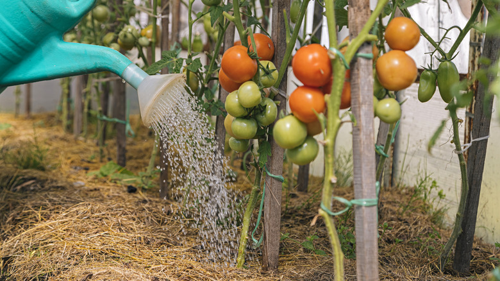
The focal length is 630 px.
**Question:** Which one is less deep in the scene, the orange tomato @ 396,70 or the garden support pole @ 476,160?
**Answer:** The orange tomato is in front.

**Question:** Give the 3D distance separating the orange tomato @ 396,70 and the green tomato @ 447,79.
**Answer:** That's roughly 7.4 inches.

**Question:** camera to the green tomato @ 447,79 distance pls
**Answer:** Roughly 42.2 inches.

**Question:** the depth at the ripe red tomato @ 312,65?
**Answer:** Approximately 36.8 inches.

